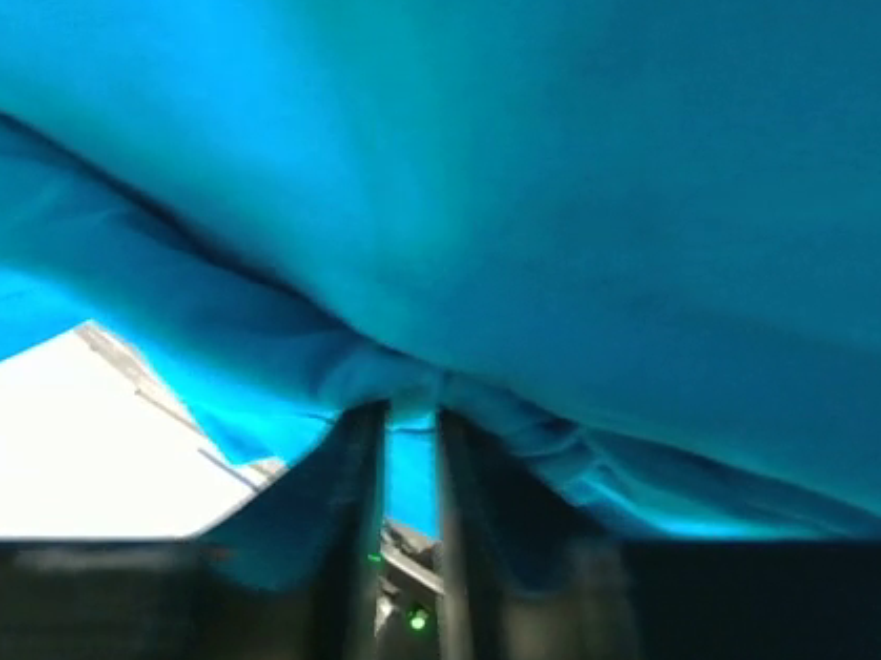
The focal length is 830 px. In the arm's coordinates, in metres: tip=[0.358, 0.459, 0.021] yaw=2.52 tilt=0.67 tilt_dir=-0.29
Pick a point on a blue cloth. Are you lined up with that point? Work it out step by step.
Blue cloth: pixel (612, 116)
Where the gripper would land, going straight down: (408, 399)
Offset right in the picture: about 0.020 m
Offset up in the picture: about 0.086 m
Picture right, in the arm's axes = (cos(yaw), sin(yaw)) = (cos(2.52), sin(2.52)) = (-0.813, 0.582)
Picture up, in the arm's axes = (-sin(yaw), cos(yaw)) = (-0.582, -0.813)
Move = offset right * picture right + offset up * picture up = 0.020 * (-0.813, 0.582) + 0.086 * (-0.582, -0.813) = (-0.066, -0.058) m
Goal = tip + move = (0.358, 0.459) + (-0.066, -0.058) = (0.292, 0.401) m
Distance to move = sqrt((-0.066)^2 + (-0.058)^2) = 0.088 m
Lined up (within 0.02 m)? 0.088 >= 0.02, so no
